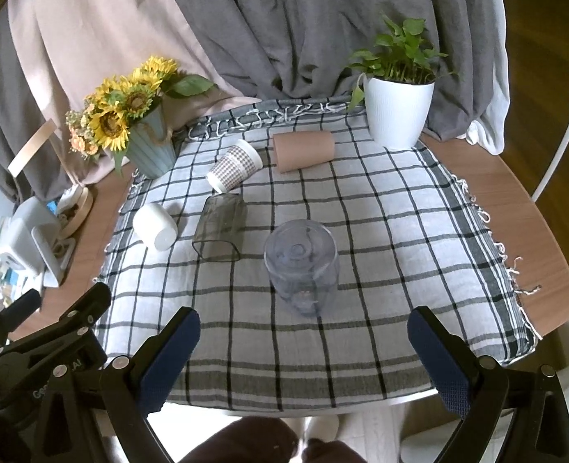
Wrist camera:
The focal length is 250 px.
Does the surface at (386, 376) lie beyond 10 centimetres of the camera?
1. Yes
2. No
1
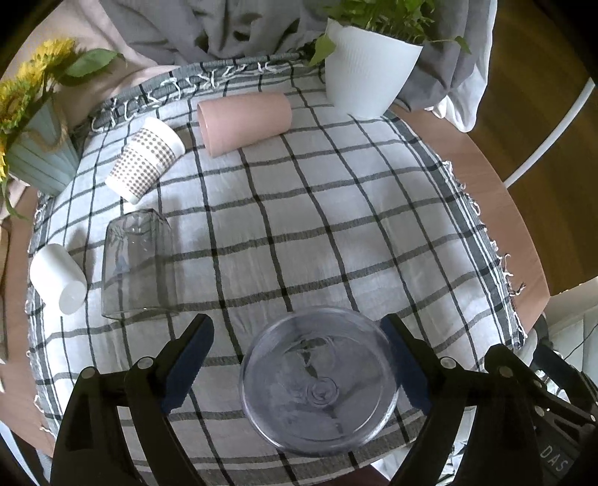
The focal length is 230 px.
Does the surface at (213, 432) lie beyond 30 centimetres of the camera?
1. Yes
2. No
2
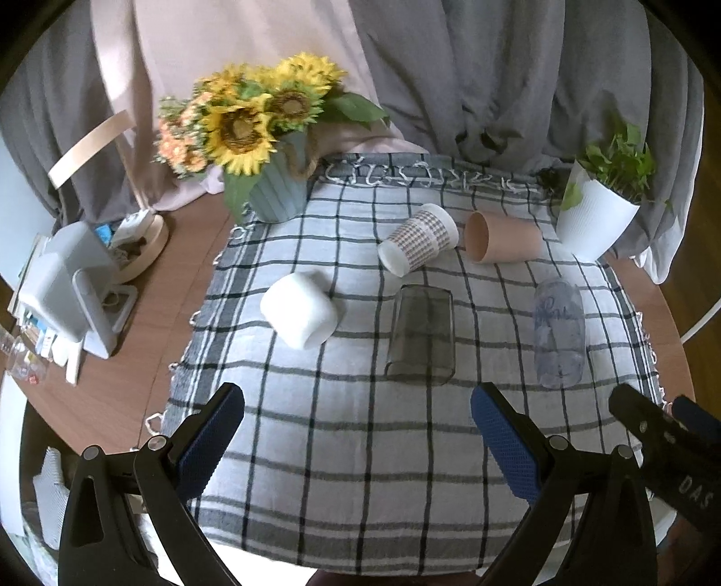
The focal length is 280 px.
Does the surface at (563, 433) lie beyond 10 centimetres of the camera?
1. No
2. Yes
2
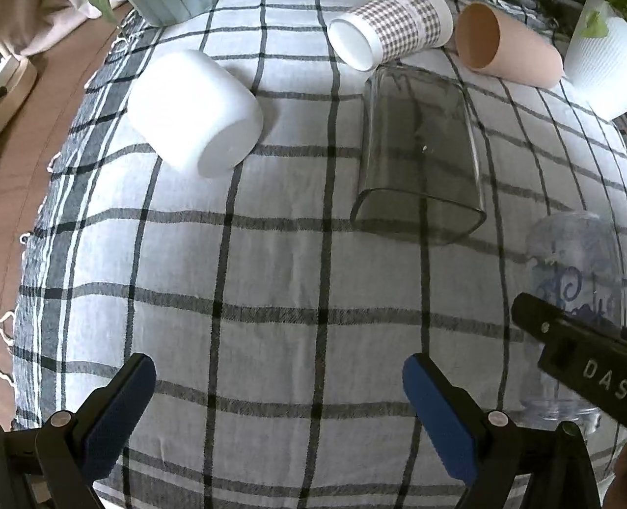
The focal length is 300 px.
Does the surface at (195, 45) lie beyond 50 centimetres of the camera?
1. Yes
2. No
2
